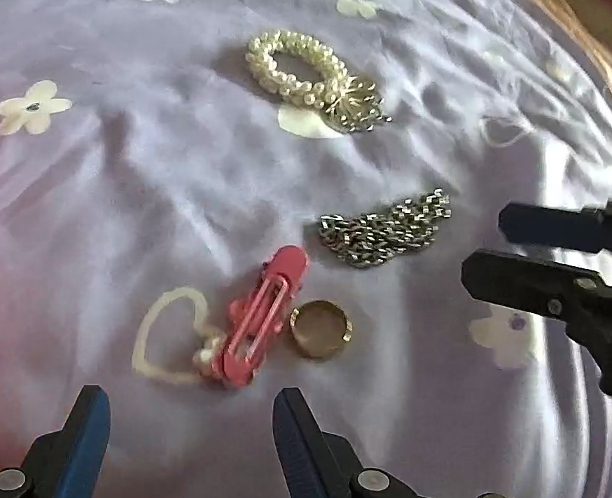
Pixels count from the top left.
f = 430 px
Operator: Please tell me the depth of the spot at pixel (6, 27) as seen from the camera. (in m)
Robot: 0.21 m
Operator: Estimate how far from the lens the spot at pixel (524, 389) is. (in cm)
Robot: 15 cm
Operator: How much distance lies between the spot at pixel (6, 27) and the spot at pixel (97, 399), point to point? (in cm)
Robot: 26 cm
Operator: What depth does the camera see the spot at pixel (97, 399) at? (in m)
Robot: 0.10 m
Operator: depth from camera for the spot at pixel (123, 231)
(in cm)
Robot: 16 cm
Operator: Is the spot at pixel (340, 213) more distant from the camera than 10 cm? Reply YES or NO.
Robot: YES
